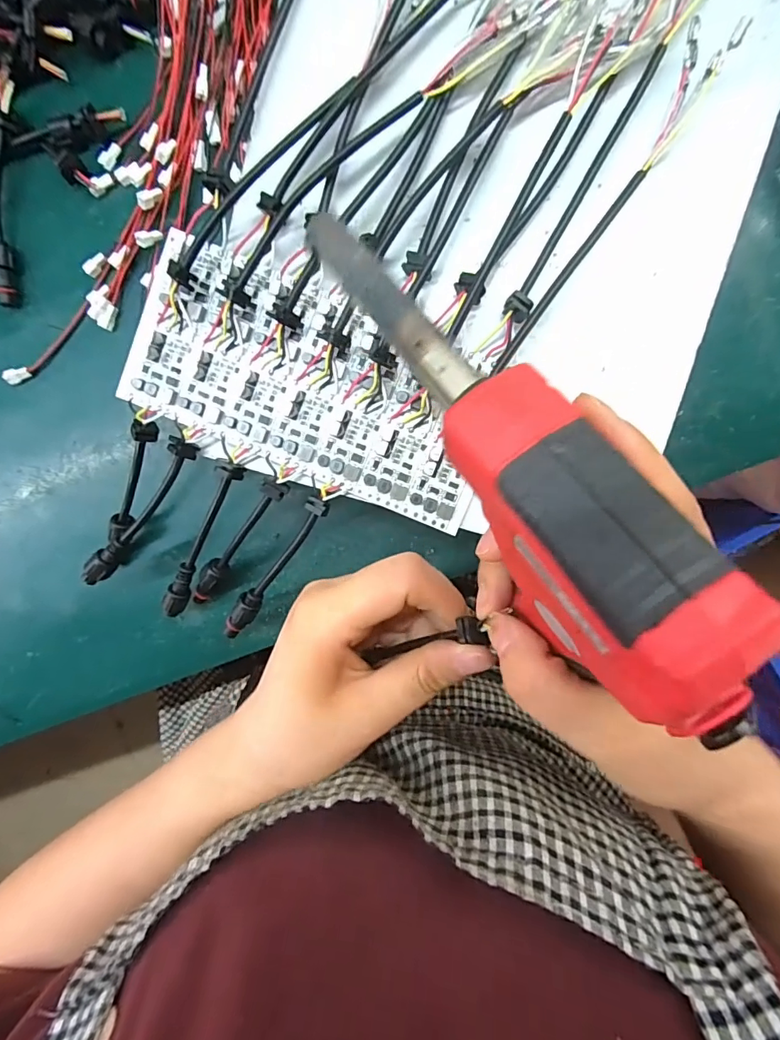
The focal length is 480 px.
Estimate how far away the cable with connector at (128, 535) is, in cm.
23.5
